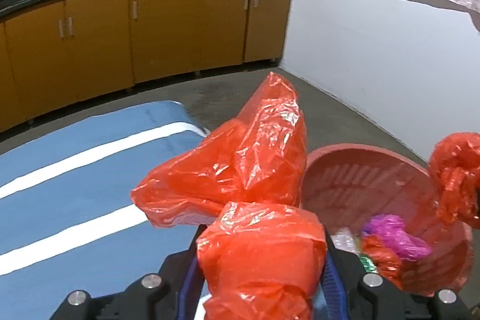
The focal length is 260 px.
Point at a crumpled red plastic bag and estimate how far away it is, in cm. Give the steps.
Pixel: (247, 196)
Opposite edges: (179, 224), (304, 122)
Size in the image = sqrt((304 - 179)**2 + (224 - 122)**2) = 161 px
Physical size ~ 6.9 cm
Distance = focal length * physical size / size in the image = 260 * 6.9 / 161 = 11.1 cm
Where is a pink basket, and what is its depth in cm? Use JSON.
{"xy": [353, 162], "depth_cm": 40.5}
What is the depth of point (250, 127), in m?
0.11
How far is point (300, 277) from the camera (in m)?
0.08
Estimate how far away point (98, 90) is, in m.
1.28
